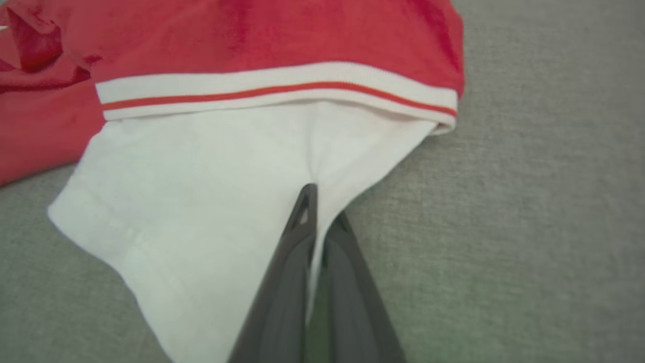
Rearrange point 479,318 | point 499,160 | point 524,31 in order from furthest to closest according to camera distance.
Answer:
point 524,31
point 499,160
point 479,318

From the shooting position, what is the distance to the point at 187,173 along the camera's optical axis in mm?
108

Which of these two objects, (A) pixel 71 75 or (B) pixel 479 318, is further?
(A) pixel 71 75

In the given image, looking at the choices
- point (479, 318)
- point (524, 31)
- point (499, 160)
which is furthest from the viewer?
point (524, 31)

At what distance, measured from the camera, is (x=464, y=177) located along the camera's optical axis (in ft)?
0.325

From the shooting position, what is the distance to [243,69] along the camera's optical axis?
11.8 centimetres

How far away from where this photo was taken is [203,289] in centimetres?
9.1

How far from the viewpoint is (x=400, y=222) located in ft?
0.309

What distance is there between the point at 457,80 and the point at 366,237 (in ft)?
0.238

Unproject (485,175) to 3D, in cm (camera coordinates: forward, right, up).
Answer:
(9.9, 6.3, 0.2)

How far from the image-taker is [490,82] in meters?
0.117

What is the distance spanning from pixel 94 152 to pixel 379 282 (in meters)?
0.138

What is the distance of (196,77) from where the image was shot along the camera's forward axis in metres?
0.118

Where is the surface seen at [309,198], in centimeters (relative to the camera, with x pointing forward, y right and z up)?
(9.3, -0.5, -0.6)

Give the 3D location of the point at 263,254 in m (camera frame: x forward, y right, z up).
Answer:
(0.093, -0.021, -0.026)

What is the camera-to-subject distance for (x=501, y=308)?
0.081m

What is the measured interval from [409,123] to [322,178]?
0.042 metres

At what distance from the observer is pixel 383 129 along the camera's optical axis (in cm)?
10.6

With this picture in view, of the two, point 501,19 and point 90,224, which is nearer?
point 90,224

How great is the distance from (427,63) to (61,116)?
6.97 inches

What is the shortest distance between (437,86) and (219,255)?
0.107 m

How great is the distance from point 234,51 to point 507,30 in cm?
14.3

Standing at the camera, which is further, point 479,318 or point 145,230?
point 145,230
